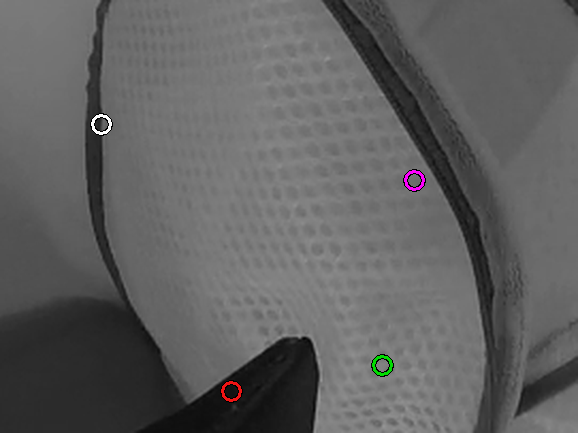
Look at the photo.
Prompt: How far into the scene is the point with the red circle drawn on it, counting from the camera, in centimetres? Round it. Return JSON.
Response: {"estimate_cm": 12}

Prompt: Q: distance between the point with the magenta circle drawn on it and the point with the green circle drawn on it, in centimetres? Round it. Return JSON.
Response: {"estimate_cm": 5}

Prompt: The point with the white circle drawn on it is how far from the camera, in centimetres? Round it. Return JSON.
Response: {"estimate_cm": 27}

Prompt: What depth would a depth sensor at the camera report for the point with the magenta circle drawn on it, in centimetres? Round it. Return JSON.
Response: {"estimate_cm": 18}

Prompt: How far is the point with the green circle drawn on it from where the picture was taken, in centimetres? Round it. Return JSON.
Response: {"estimate_cm": 19}

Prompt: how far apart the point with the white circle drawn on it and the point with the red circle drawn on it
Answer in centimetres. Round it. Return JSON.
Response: {"estimate_cm": 17}

